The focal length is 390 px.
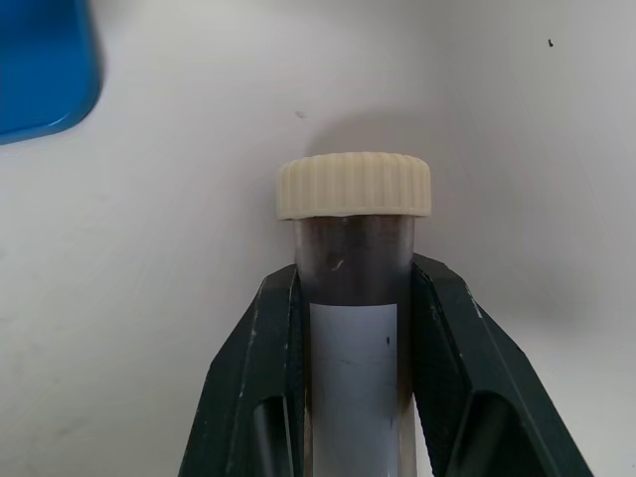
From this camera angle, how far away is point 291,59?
10.1 centimetres

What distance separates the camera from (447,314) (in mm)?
70

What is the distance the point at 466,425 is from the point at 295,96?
0.08m

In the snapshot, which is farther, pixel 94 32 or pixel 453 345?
pixel 94 32

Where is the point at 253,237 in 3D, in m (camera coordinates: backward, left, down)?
(-0.102, 0.015, 0.000)

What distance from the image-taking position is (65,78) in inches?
3.99

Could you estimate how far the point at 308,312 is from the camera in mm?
82

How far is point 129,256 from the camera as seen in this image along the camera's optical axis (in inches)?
4.13

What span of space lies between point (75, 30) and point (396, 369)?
11.4 cm

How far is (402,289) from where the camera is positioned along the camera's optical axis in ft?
0.26

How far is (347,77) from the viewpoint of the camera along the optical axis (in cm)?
10.1

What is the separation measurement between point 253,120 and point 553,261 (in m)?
0.08

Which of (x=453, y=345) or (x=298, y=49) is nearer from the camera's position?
(x=453, y=345)

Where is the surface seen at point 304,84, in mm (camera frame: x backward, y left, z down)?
(-101, 2, -40)

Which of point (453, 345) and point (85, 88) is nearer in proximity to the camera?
point (453, 345)

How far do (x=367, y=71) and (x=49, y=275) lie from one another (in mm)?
101

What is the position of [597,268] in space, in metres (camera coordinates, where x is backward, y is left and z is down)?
(-0.099, -0.073, 0.008)

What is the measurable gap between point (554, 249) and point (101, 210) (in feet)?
0.39

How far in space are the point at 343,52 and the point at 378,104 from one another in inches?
0.65

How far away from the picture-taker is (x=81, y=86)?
0.10 meters

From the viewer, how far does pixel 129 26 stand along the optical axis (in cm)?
10.5
